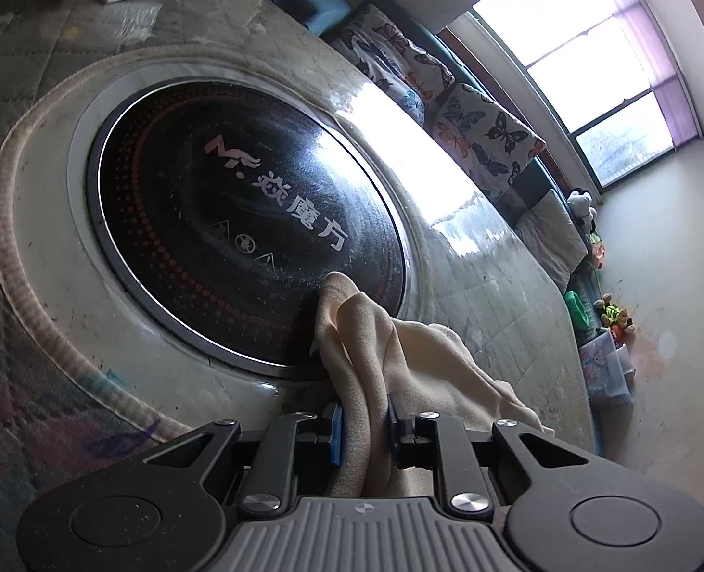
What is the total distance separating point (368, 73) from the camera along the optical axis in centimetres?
134.5

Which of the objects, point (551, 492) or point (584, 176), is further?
point (584, 176)

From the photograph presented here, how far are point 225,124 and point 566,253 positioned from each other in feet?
7.698

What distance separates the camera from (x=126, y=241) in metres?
0.135

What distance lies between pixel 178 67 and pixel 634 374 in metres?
2.453

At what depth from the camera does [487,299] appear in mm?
358

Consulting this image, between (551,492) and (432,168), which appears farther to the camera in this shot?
(432,168)

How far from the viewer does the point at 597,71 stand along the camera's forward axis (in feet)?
6.251

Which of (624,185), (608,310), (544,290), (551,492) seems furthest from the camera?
(624,185)

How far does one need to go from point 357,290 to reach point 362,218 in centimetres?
8.3

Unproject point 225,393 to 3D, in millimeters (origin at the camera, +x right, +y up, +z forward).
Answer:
(-53, -44, 137)

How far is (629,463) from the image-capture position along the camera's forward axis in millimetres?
1359

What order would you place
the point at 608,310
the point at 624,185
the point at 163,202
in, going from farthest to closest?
the point at 624,185, the point at 608,310, the point at 163,202

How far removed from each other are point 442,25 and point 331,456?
6.901 feet

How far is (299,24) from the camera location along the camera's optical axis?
399mm

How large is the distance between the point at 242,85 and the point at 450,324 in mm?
257

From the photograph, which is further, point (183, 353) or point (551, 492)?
point (183, 353)

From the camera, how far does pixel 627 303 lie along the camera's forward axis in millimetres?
1940

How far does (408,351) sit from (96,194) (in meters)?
0.177

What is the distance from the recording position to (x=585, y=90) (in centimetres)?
205.6

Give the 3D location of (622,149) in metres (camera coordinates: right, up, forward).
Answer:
(2.318, 1.254, 2.270)

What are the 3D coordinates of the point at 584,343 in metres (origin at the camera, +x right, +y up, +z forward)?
(1.435, -0.329, 1.844)

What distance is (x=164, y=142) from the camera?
17.2cm
